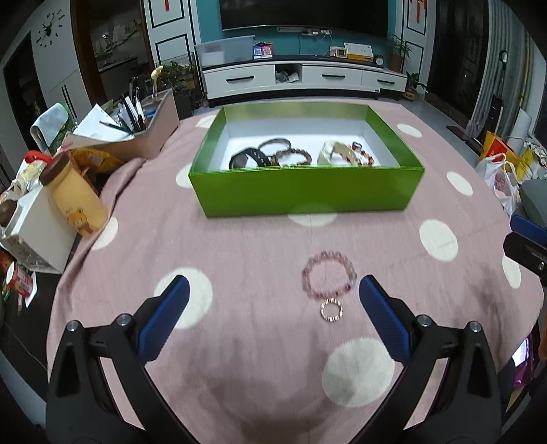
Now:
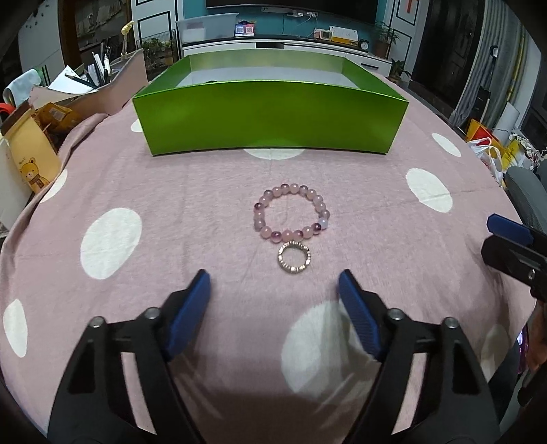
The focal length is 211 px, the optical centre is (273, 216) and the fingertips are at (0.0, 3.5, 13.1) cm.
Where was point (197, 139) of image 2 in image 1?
[246, 207]
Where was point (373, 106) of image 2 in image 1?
[394, 177]
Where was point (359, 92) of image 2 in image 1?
[383, 169]
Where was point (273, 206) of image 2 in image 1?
[315, 271]
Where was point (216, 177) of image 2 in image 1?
[268, 245]
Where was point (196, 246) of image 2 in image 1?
[260, 304]
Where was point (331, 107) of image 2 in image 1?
[361, 183]
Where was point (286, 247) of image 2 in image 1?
[326, 303]
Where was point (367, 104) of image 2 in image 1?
[389, 176]
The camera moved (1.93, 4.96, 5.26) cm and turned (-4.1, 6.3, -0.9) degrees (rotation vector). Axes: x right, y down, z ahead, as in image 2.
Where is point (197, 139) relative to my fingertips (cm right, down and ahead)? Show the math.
Same point in image 1: (246, 207)
Lens distortion: too large to triangulate
Estimated depth ≈ 19.0 cm
Right of the camera ≈ -7.6 cm
Down from the camera ≈ -7.7 cm
From the fingertips = (right, down, depth) − fingertips = (-7.6, -7.7, 19.0) − (0.0, 3.5, 13.1) = (-7.6, -11.2, 5.9) cm
Would closing now pinch that exact spot? no
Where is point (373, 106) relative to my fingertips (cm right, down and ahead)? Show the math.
Same point in image 1: (394, 177)
Lens distortion: too large to triangulate
Estimated depth ≈ 16.7 cm
Right of the camera ≈ 9.7 cm
Down from the camera ≈ -10.6 cm
From the fingertips = (right, down, depth) − fingertips = (9.7, -10.6, 16.7) − (0.0, 3.5, 13.1) = (9.7, -14.1, 3.6) cm
Would closing now pinch that exact spot? no
